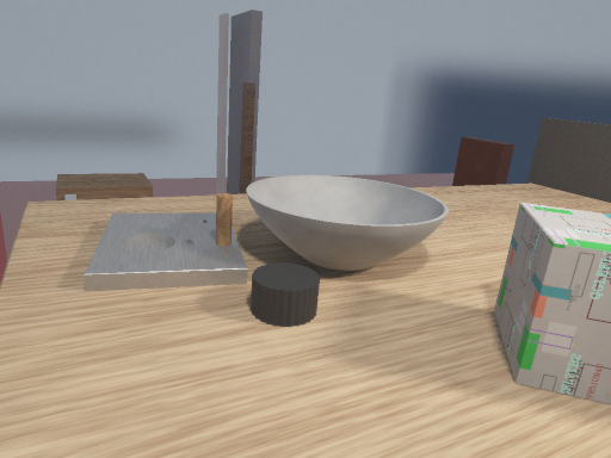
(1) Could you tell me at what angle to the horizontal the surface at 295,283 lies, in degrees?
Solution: 0°
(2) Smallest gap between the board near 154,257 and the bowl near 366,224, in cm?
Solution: 1.3 cm
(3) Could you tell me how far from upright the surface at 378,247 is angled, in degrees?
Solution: 40°
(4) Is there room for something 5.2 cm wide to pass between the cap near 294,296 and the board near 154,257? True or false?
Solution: false
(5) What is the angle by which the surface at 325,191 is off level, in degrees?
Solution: 55°
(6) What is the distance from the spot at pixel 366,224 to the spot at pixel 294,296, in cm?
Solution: 8.2 cm
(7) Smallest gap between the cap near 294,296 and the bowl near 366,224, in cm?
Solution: 2.5 cm
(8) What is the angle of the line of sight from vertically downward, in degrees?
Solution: 72°
